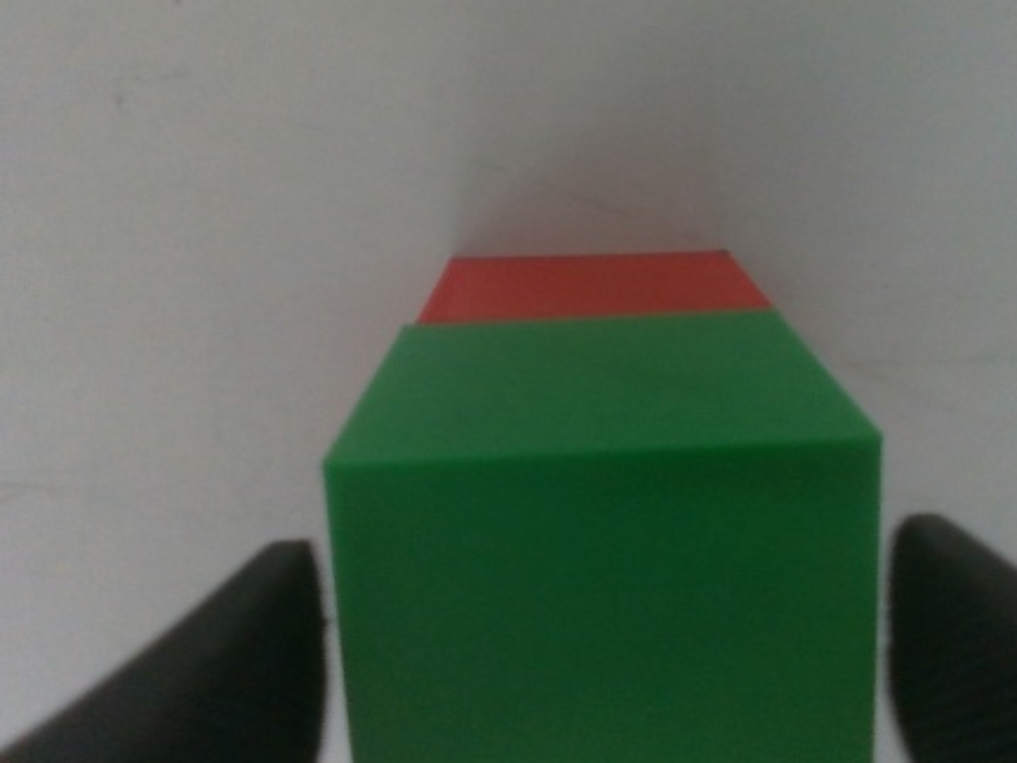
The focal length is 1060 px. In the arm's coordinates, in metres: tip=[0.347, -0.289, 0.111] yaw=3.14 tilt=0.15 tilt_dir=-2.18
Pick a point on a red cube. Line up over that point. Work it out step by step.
Red cube: at (589, 288)
Spot straight below the gripper: (618, 617)
Error right in the image ≈ 0.002 m
Error up in the image ≈ 0.027 m
Image right, in the arm's axes = (cos(yaw), sin(yaw)) = (cos(3.14), sin(3.14)) = (-1.000, 0.002)
Image up, in the arm's axes = (-sin(yaw), cos(yaw)) = (-0.002, -1.000)
Move = error right * image right + error up * image up = 0.002 * (-1.000, 0.002) + 0.027 * (-0.002, -1.000) = (-0.002, -0.027) m
Target = tip + move = (0.347, -0.289) + (-0.002, -0.027) = (0.345, -0.316) m
Length of the move = sqrt((-0.002)^2 + (-0.027)^2) = 0.027 m
Already lined up (within 0.02 m)? 0.027 >= 0.02, so no
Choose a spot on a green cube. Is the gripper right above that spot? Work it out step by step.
Green cube: at (608, 531)
Spot straight below the gripper: (618, 617)
Error right in the image ≈ -0.003 m
Error up in the image ≈ 0.018 m
Image right, in the arm's axes = (cos(yaw), sin(yaw)) = (cos(3.14), sin(3.14)) = (-1.000, 0.002)
Image up, in the arm's axes = (-sin(yaw), cos(yaw)) = (-0.002, -1.000)
Move = error right * image right + error up * image up = -0.003 * (-1.000, 0.002) + 0.018 * (-0.002, -1.000) = (0.003, -0.018) m
Target = tip + move = (0.347, -0.289) + (0.003, -0.018) = (0.350, -0.307) m
Length of the move = sqrt(0.003^2 + (-0.018)^2) = 0.018 m
Lined up (within 0.02 m)? 0.018 < 0.02, so yes
